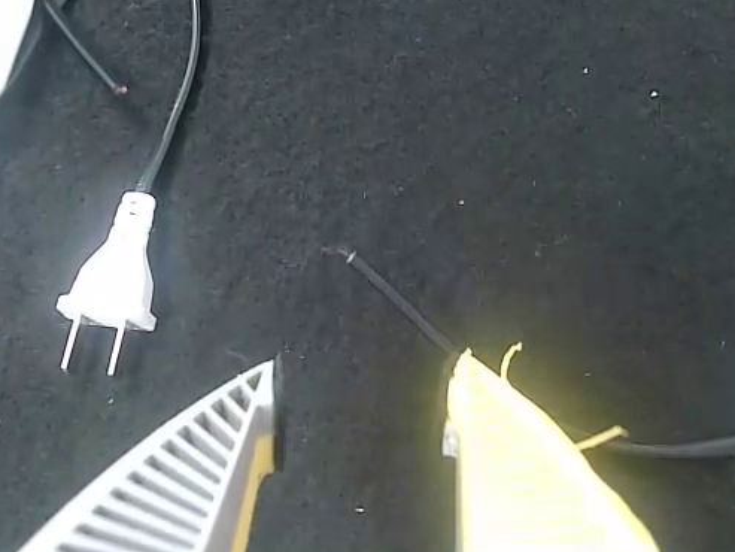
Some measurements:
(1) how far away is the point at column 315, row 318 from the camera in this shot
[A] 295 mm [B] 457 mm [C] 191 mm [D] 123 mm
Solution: C
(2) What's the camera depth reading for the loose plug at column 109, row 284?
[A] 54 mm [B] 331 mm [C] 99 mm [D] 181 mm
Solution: D
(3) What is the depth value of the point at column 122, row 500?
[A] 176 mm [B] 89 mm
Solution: B
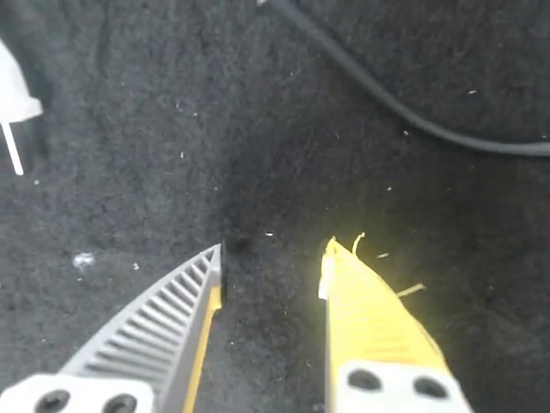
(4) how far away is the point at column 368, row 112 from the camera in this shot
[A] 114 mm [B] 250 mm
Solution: A
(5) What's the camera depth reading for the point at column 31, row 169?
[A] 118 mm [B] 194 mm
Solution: A
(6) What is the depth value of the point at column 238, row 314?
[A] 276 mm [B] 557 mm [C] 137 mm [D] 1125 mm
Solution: C
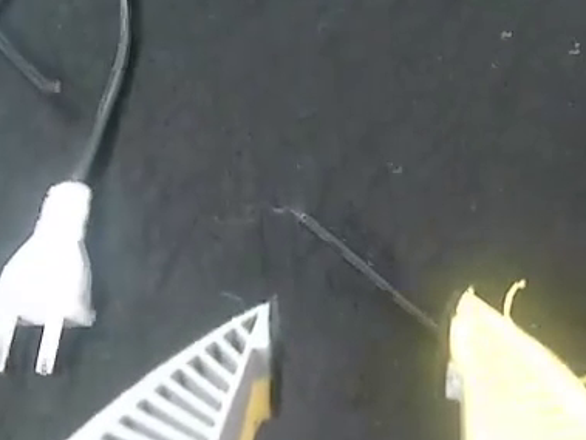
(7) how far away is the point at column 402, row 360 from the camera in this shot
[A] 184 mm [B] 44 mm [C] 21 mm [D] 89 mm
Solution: A
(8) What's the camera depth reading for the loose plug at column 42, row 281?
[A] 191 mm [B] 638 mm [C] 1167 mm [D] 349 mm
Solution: A
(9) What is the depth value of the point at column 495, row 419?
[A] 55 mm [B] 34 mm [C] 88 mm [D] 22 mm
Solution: C
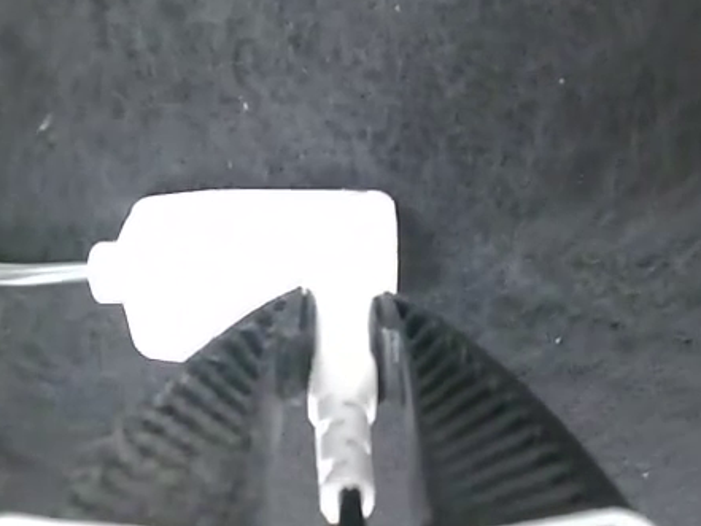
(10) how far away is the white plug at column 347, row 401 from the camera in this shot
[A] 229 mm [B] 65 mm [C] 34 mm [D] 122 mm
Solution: D
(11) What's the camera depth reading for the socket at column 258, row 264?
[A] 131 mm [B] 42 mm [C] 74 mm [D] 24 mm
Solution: A
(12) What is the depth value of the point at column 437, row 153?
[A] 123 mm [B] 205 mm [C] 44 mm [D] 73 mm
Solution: A
